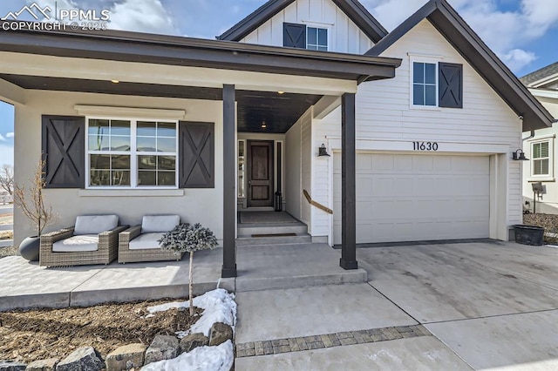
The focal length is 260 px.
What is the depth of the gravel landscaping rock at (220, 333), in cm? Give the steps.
Endpoints: (209, 333), (233, 333)
Actual span ≈ 23.1 cm
Apparent span = 233 - 209 = 24 px
Depth = focal length · actual span / apparent span = 260 · 23.1 / 24 = 250.2 cm
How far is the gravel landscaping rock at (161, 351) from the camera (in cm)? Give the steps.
Endpoints: (146, 350), (179, 350)
Actual span ≈ 29.0 cm
Apparent span = 179 - 146 = 33 px
Depth = focal length · actual span / apparent span = 260 · 29.0 / 33 = 228.5 cm
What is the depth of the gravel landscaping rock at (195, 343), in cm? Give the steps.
Endpoints: (179, 347), (207, 337)
Actual span ≈ 26.9 cm
Apparent span = √((207 - 179)² + (347 - 337)²) = 30 px
Depth = focal length · actual span / apparent span = 260 · 26.9 / 30 = 233.1 cm
